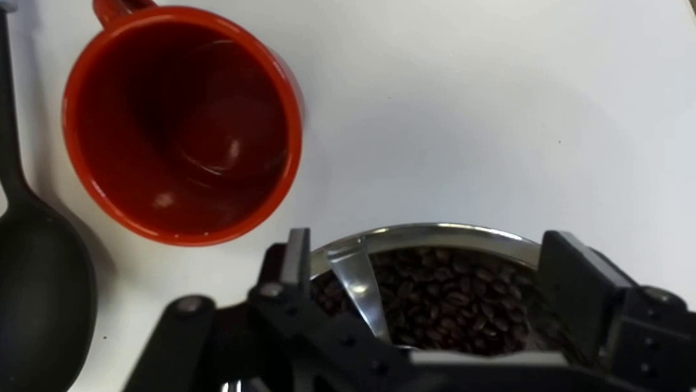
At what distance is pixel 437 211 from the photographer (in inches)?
10.58

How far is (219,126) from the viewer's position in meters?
0.254

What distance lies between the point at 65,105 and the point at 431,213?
7.31 inches

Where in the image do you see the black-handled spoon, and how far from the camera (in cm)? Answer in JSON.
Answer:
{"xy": [31, 304], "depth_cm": 25.9}

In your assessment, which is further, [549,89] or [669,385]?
[549,89]

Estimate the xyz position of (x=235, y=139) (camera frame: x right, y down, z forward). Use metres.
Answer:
(-0.062, -0.031, 0.255)

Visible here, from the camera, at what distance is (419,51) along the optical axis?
0.245m

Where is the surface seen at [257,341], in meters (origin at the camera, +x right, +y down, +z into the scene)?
(-0.021, 0.034, 0.111)

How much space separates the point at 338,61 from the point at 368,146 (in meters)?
0.048

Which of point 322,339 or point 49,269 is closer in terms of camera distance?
point 322,339

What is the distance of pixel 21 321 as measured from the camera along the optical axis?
0.259 metres

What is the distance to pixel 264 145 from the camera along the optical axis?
0.255 metres

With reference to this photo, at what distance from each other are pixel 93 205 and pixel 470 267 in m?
0.218

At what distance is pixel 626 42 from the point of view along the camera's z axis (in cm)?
24.1

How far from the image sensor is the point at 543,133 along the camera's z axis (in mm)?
255

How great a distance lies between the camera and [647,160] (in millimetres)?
257

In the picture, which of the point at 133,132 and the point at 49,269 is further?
the point at 49,269

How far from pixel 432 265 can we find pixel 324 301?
0.067 metres

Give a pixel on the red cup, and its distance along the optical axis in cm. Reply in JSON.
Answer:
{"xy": [181, 126], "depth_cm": 25.4}
